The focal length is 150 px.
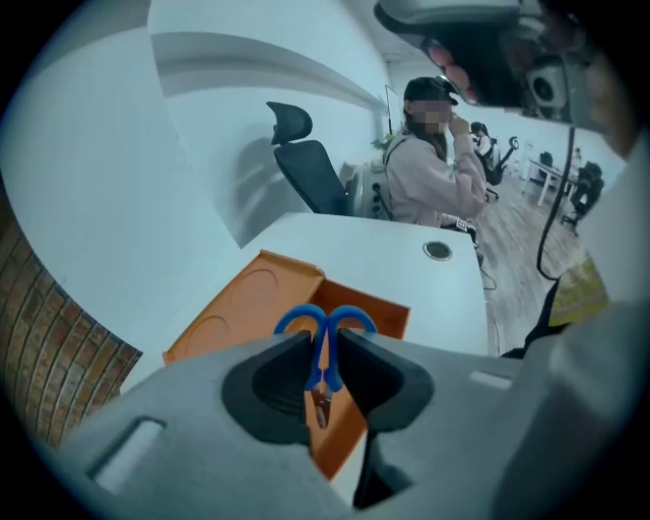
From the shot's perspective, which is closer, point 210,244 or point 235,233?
point 210,244

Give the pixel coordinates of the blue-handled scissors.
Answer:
(325, 324)

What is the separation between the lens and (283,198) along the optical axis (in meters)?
0.810

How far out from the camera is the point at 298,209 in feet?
3.066

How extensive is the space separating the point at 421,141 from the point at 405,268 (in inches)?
17.07

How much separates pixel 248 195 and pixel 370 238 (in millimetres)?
573

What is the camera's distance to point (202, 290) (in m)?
0.353

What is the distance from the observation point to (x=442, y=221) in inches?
21.40

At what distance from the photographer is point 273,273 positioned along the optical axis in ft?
0.772

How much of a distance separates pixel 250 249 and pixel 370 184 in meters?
0.504

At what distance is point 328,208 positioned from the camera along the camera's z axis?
0.611m

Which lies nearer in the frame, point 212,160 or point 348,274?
point 348,274

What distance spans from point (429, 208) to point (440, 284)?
1.262ft

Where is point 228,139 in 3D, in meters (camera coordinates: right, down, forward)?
(-0.386, -0.474, 0.457)

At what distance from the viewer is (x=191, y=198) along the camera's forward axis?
0.946ft

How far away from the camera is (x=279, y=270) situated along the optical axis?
0.778 feet

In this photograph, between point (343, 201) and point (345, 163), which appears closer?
point (343, 201)

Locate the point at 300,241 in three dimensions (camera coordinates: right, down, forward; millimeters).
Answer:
(-69, -48, 418)
